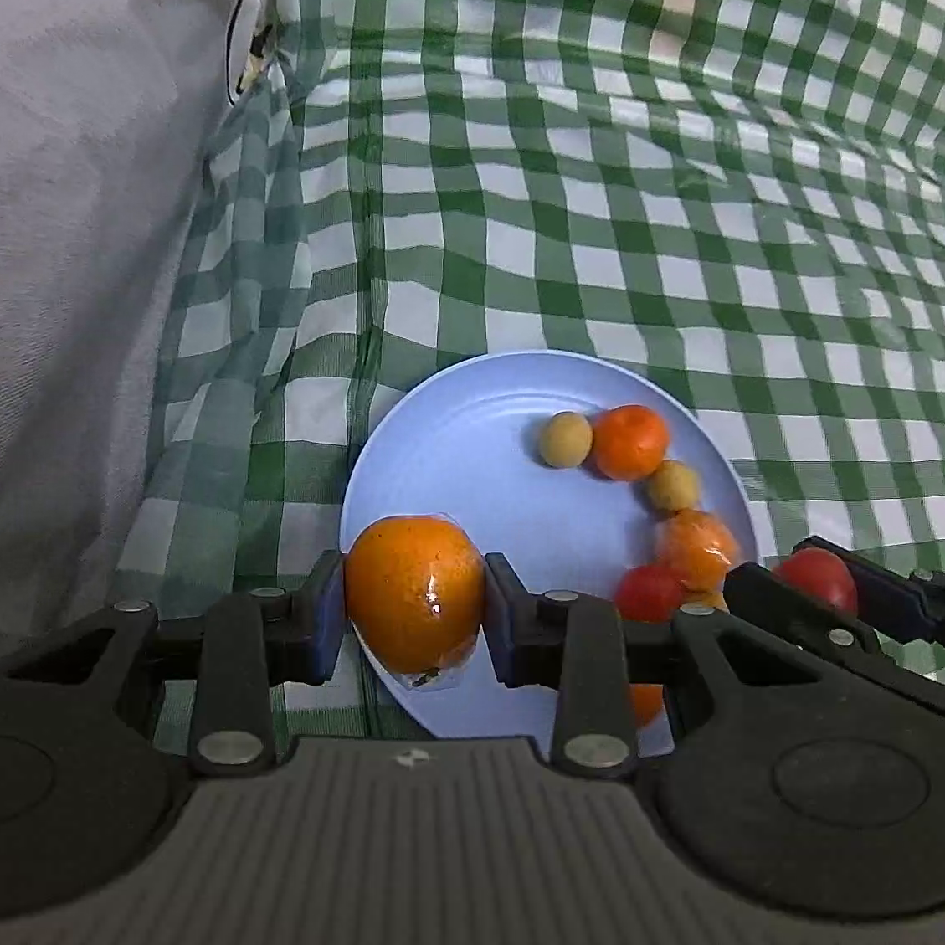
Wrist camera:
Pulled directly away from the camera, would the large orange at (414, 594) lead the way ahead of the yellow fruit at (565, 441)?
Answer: no
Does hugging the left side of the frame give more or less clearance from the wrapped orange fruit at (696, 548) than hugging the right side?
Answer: more
